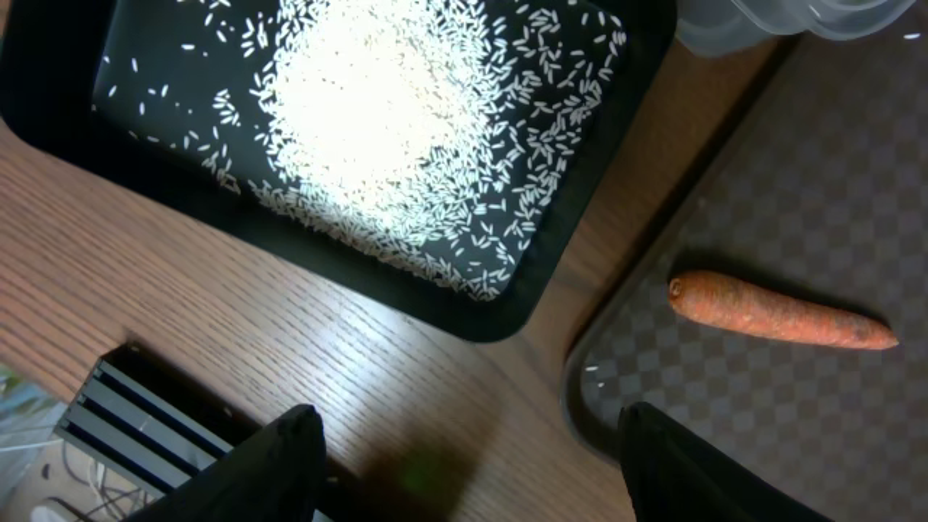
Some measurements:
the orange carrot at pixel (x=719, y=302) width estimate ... 2 centimeters
